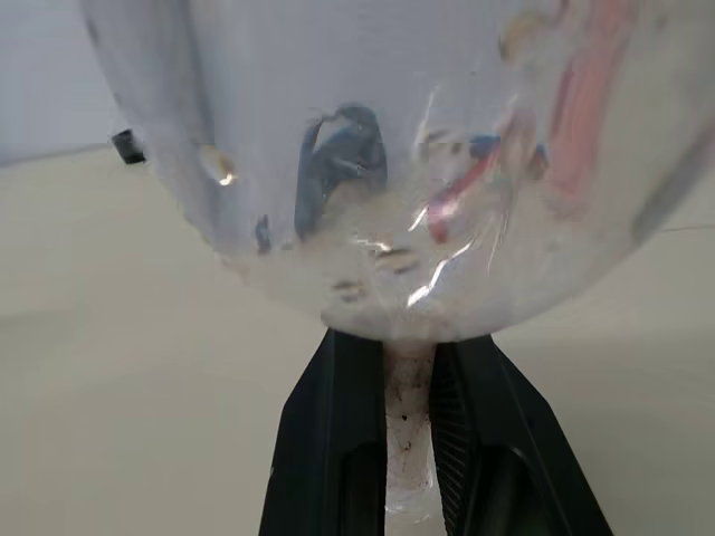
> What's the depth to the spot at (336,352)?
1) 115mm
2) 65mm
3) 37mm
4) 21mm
2) 65mm
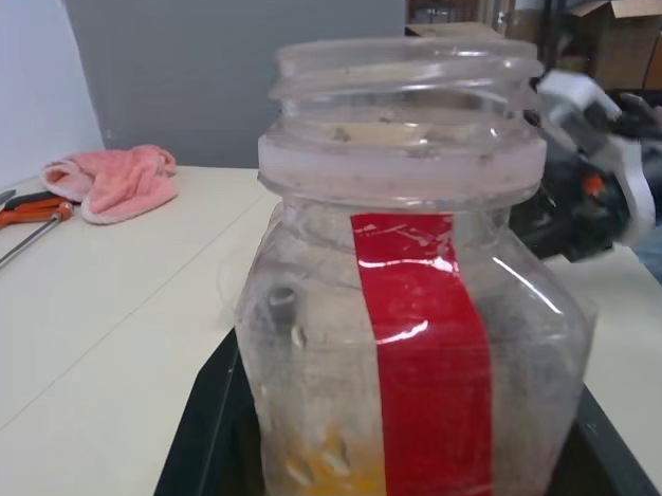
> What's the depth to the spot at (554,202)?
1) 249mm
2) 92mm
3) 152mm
1) 249mm
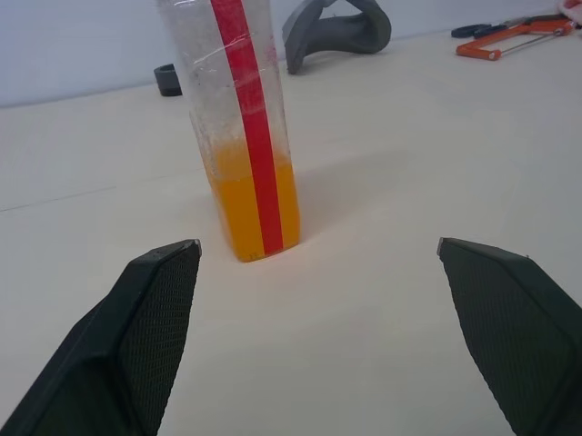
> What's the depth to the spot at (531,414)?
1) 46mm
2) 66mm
2) 66mm
